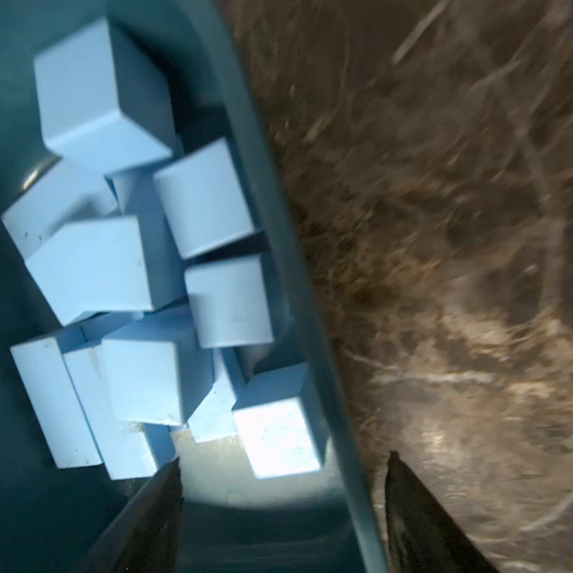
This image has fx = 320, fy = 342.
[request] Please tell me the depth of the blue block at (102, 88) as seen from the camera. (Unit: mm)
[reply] 95 millimeters
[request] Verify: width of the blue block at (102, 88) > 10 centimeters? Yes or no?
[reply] no
